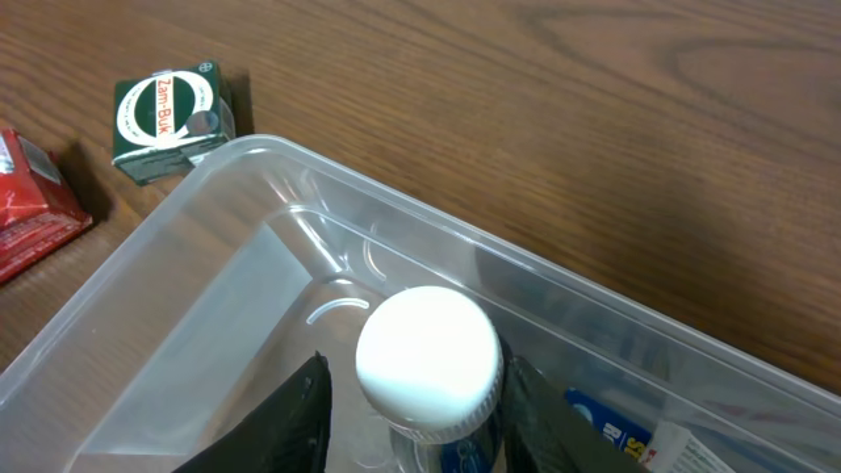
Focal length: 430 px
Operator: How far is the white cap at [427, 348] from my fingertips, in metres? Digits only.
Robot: 0.018
